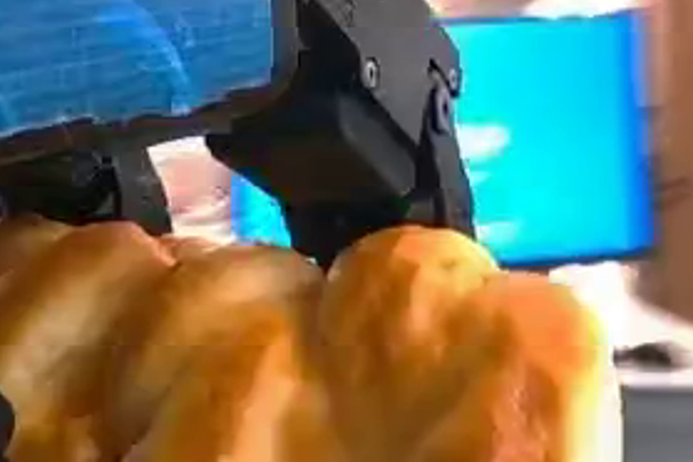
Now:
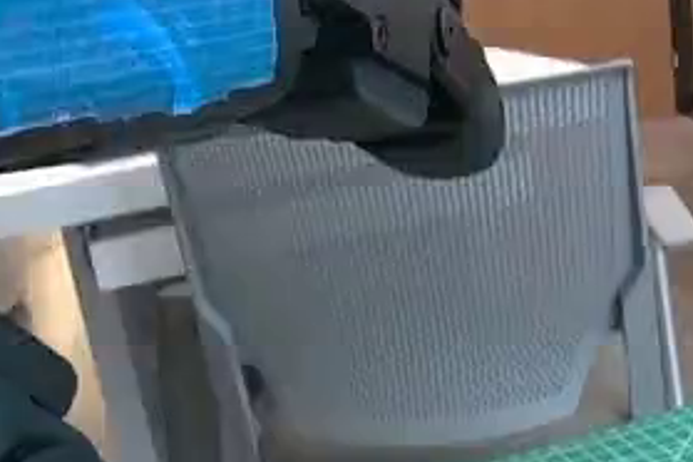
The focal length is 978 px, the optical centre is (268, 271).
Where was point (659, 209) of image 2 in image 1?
out of view
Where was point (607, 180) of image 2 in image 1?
out of view
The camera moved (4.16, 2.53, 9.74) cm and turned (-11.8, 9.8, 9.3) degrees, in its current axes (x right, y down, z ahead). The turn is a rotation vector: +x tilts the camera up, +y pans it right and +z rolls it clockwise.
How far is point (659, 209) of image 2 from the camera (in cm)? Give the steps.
Same point in image 1: out of view, so can't triangulate
Depth ≈ 102.1 cm
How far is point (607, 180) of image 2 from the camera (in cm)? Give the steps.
Same point in image 1: out of view, so can't triangulate
Depth ≈ 90.5 cm
